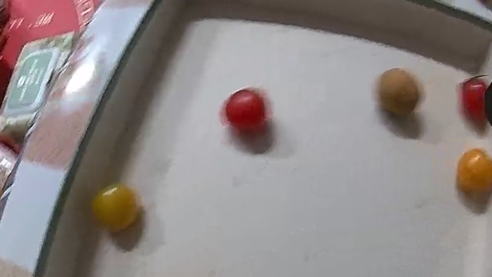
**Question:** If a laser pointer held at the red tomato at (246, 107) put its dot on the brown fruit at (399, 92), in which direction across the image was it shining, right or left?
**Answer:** right

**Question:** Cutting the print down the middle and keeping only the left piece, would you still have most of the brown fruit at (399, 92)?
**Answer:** no

